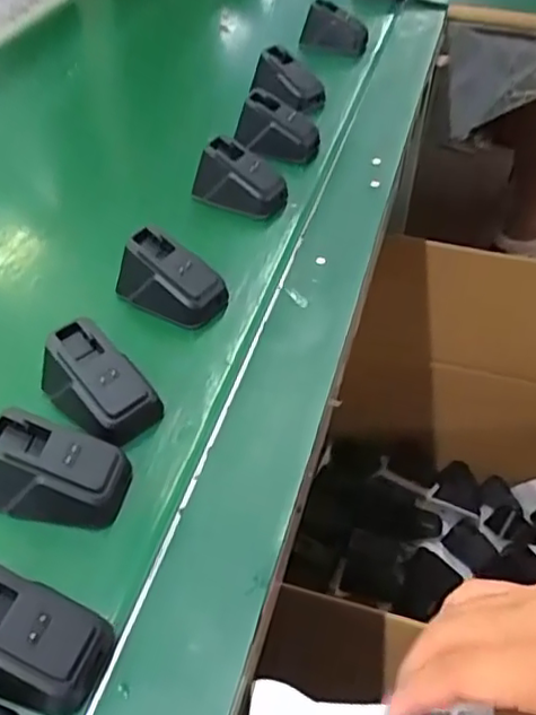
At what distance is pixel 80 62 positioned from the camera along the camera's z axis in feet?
4.12

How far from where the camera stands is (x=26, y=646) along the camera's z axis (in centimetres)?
25.6

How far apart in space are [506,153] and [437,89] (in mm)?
873

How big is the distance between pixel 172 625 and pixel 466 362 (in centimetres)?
63.8

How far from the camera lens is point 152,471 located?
183.3cm

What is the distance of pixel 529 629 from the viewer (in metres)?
0.26

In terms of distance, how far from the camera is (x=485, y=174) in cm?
172.5

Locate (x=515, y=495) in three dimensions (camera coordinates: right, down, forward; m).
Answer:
(0.353, 0.197, 0.966)

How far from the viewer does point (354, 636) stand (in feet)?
2.00

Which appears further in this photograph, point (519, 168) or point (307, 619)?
point (519, 168)

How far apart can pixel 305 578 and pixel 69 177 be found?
1111mm

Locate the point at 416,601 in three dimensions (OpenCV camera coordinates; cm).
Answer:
(18.6, 30.5, 83.8)

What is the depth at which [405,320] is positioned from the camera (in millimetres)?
811

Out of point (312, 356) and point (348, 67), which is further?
point (348, 67)

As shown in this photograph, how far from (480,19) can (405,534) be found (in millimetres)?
626

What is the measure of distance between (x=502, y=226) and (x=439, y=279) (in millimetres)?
1286

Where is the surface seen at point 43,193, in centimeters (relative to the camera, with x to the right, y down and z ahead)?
(-51.9, -37.7, 156.0)

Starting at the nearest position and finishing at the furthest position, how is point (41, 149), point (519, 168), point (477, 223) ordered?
point (41, 149) < point (519, 168) < point (477, 223)

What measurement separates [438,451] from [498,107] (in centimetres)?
45.4

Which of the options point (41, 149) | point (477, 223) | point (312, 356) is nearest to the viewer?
point (312, 356)

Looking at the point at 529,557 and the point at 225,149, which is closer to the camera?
the point at 225,149

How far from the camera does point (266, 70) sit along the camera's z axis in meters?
0.65

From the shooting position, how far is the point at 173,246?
430 mm
